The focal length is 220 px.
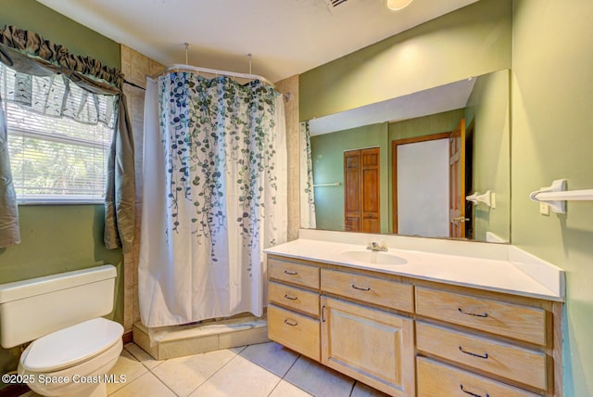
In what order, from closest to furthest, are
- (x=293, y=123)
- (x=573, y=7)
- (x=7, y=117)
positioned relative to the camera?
(x=573, y=7), (x=7, y=117), (x=293, y=123)

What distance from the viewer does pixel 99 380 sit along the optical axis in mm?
1203

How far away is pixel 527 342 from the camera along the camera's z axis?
898 millimetres

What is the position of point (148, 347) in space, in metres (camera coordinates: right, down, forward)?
(-1.14, 1.15, 1.71)

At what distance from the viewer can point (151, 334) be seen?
1.72 meters

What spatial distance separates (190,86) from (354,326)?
6.79 feet

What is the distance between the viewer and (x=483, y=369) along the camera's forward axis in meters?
0.97

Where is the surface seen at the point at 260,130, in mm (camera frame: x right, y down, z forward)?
(-314, -600, 1952)

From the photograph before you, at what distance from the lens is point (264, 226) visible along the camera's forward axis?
200 cm

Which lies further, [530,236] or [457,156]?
[457,156]

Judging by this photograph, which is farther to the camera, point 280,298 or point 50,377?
point 280,298

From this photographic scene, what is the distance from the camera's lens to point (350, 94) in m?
1.87

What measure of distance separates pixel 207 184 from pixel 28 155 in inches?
40.1

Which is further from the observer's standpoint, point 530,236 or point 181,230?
point 181,230

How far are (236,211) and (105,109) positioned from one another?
4.04 ft

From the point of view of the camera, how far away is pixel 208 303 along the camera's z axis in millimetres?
1830

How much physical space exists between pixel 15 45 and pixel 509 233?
9.88 feet

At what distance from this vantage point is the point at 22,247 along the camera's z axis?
1.32 metres

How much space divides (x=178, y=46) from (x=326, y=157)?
151cm

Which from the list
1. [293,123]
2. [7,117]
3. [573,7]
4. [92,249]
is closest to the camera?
[573,7]

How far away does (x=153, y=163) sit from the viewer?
177cm

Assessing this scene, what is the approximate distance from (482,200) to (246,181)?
1.70 metres

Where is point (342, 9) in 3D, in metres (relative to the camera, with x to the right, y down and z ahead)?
(0.29, -1.20, 1.42)
